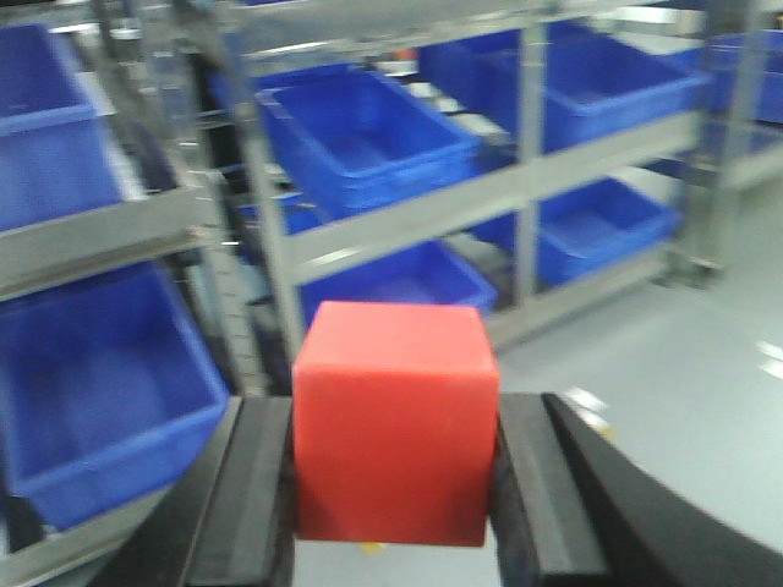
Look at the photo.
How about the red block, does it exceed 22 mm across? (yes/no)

yes

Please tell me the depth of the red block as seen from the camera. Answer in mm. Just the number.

98

